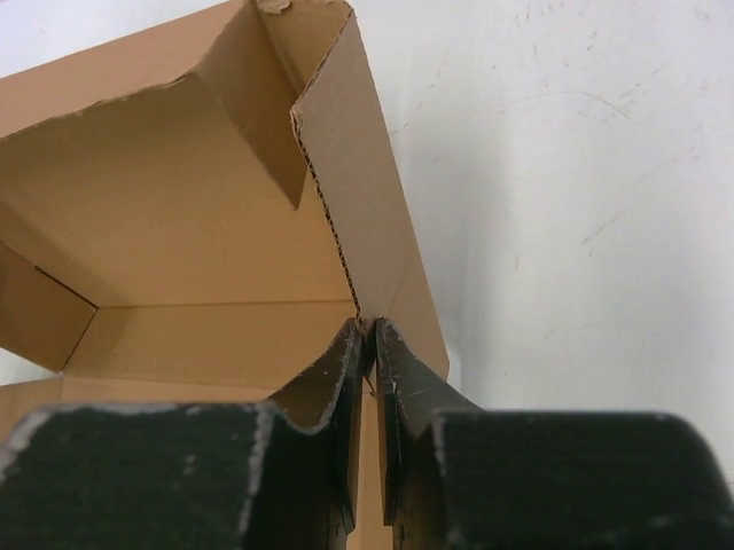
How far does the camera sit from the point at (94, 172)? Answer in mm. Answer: 217 millimeters
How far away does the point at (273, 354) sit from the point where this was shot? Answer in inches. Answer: 11.2 inches
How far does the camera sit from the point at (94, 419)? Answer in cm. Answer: 3.4 centimeters
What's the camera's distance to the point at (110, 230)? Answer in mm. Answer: 262 millimeters
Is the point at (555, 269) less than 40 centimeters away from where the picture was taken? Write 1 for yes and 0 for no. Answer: 1
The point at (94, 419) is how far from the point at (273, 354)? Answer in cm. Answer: 25.5 centimeters
